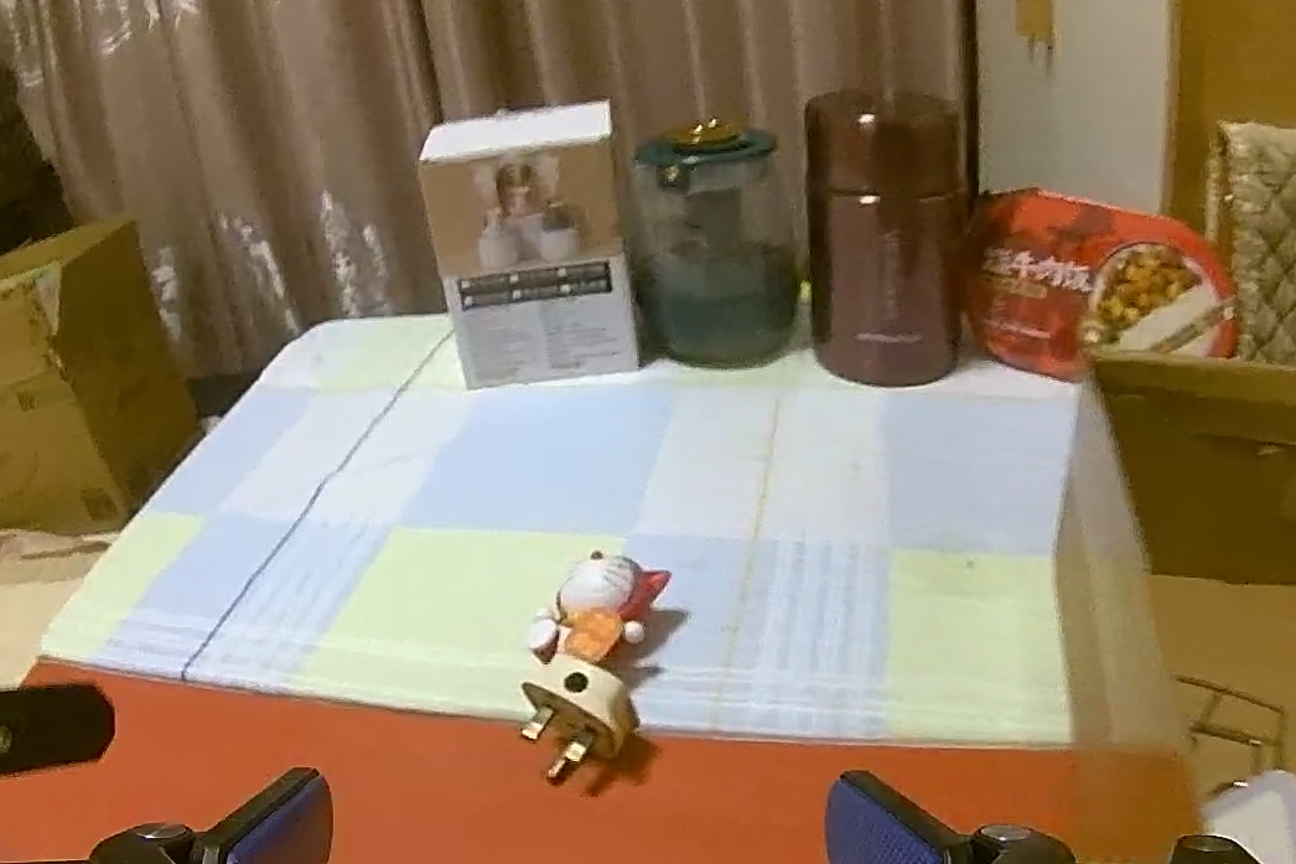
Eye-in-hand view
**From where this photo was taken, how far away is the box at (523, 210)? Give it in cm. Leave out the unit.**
59.8

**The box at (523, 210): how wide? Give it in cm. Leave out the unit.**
13.1

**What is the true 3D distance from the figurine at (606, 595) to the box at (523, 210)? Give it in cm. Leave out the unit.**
30.9

